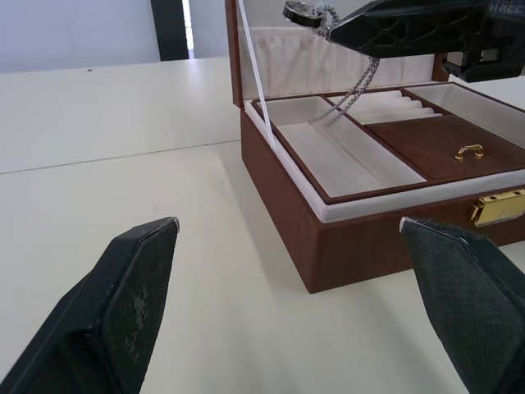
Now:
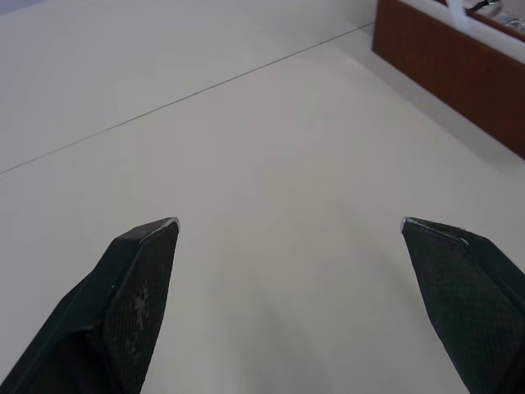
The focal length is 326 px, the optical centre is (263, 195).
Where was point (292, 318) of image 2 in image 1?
out of view
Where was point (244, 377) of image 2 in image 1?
out of view
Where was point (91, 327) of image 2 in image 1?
on the gripper
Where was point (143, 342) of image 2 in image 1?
on the gripper
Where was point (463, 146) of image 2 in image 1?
[262, 263]
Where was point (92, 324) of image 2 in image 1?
on the gripper
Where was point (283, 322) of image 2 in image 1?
out of view
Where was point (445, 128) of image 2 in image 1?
[259, 242]
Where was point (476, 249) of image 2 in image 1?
on the gripper
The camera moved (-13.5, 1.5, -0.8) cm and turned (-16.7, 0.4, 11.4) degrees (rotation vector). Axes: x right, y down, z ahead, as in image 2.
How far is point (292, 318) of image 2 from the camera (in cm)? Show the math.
In image 1: out of view, so can't triangulate
Depth ≈ 15.7 cm
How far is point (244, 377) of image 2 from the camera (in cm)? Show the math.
In image 1: out of view, so can't triangulate
Depth ≈ 13.9 cm
